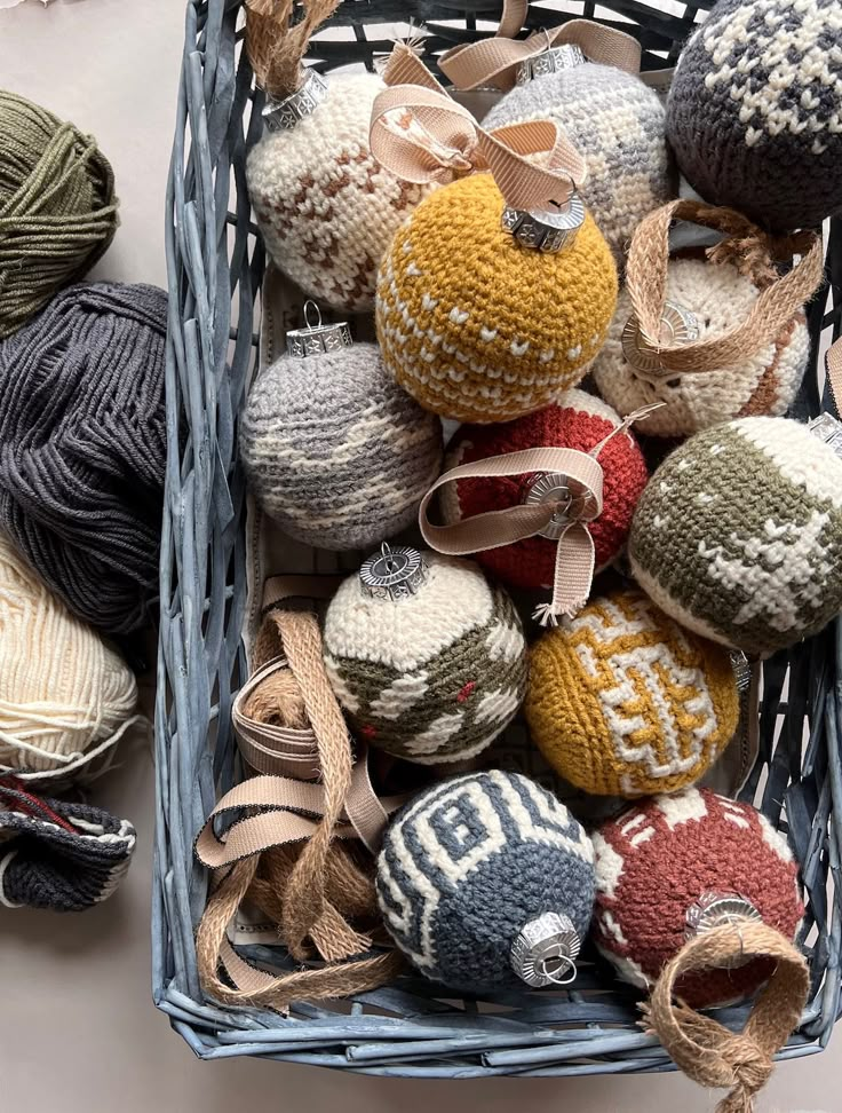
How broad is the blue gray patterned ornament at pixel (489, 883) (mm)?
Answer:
79 mm
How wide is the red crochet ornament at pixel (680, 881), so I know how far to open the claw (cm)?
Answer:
8.0 cm
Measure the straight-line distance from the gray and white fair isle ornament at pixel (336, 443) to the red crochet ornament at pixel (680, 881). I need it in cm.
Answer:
20.8 cm
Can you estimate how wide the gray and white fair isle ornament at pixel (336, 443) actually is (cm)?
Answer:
7.2 cm
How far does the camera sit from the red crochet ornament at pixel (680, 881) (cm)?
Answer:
55.2 cm
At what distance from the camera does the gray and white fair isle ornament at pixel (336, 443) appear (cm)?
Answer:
55.9 cm
